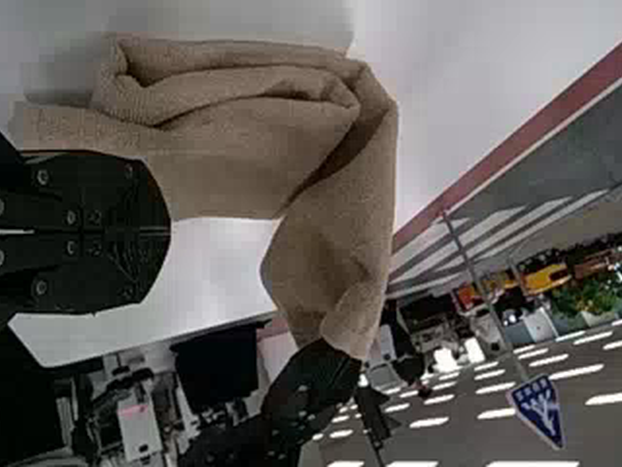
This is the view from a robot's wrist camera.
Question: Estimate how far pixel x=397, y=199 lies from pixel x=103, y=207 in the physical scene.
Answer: 0.500m.

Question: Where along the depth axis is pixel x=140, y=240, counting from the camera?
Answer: 0.175m.

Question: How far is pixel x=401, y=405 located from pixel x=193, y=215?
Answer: 8.492m.

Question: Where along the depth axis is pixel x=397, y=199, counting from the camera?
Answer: 0.611m.

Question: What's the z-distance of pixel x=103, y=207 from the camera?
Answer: 0.154m.

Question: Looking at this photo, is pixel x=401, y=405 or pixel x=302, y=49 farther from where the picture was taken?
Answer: Pixel x=401, y=405.

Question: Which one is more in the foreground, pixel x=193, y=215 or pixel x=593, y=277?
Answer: Pixel x=193, y=215.

